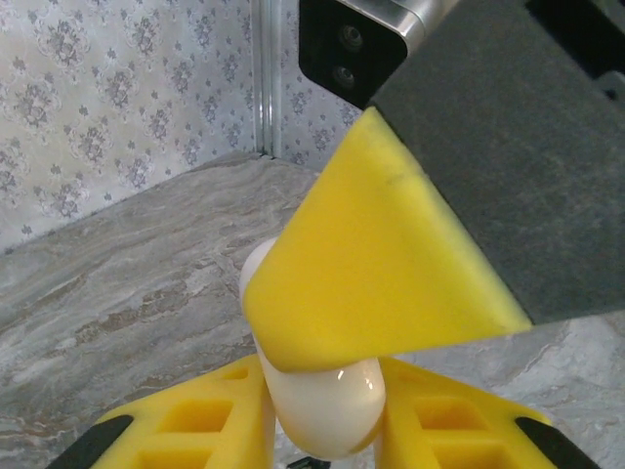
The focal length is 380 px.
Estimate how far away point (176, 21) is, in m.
0.59
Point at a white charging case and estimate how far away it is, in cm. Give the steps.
Position in the image: (322, 401)
Opposite edges: (272, 398), (381, 413)
Size in pixels = sqrt((381 - 272)**2 + (413 - 398)**2) = 110 px
Real size ~ 1.9 cm
Depth = focal length * real size / size in pixels = 380 * 1.9 / 110 = 6.6 cm
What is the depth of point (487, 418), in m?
0.06
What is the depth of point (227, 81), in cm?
72.5
